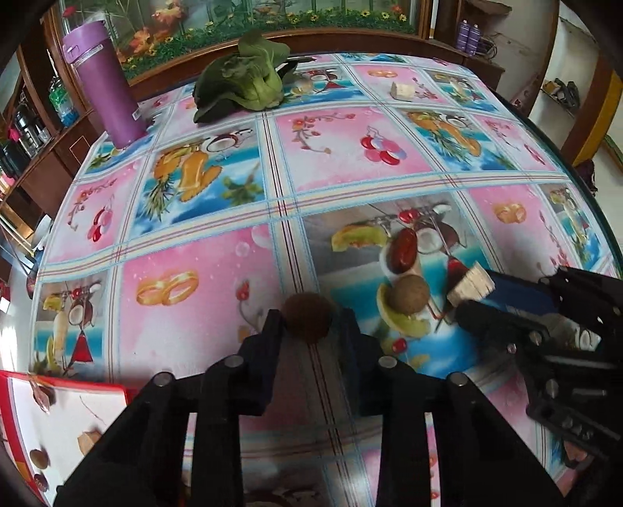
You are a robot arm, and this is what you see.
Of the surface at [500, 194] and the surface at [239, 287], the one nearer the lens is the surface at [239, 287].
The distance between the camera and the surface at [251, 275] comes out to 14.2 cm.
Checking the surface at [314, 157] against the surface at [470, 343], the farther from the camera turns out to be the surface at [314, 157].
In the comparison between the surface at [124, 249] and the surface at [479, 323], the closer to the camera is the surface at [479, 323].
